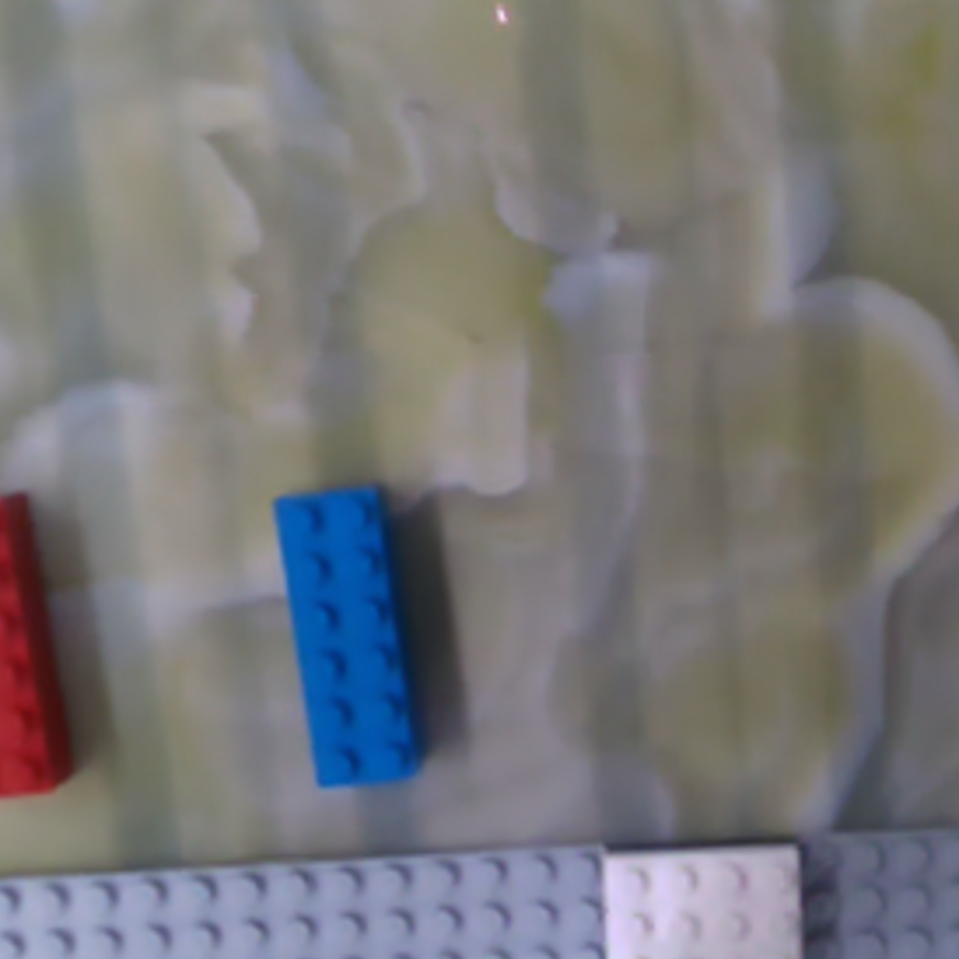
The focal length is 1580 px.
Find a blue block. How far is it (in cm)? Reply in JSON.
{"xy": [355, 663], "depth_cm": 25.3}
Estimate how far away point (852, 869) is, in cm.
26.9
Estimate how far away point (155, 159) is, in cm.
25.0
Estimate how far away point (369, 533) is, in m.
0.250
